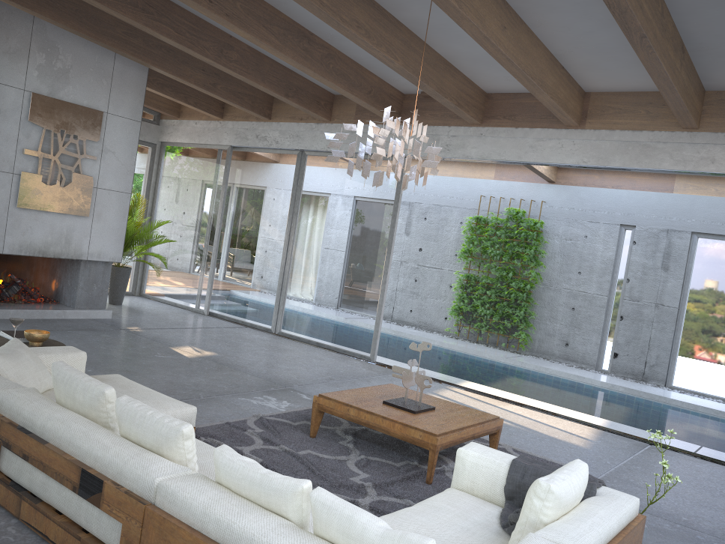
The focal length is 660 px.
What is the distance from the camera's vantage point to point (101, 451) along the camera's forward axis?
9.32 feet

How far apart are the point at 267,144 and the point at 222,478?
792cm

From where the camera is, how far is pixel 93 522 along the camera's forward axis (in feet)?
9.22

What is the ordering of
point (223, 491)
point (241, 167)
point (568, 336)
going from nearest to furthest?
point (223, 491) < point (241, 167) < point (568, 336)

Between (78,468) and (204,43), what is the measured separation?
567cm

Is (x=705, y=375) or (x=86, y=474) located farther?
(x=705, y=375)

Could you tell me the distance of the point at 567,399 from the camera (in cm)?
861

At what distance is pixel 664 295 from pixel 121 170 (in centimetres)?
836

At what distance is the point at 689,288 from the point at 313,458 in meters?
8.02

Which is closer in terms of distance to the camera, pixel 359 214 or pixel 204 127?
pixel 359 214

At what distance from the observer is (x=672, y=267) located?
34.5 feet

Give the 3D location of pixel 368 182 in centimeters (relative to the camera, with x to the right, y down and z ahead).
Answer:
(8, -122, 901)

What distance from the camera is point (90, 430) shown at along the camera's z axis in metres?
2.99

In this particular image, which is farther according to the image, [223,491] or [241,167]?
[241,167]

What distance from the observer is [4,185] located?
7.65 metres

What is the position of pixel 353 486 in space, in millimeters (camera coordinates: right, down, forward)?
(-54, 1350, 4185)

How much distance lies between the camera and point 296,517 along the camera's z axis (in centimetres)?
243

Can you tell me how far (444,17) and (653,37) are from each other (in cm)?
190

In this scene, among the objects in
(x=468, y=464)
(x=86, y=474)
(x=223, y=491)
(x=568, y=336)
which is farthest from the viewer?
(x=568, y=336)

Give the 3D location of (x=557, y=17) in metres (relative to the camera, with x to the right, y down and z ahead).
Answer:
(1.63, -2.13, 5.55)

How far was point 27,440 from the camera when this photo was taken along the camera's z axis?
3.12 meters

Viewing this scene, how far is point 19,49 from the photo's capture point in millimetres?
7539

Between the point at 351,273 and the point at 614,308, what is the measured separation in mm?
4815
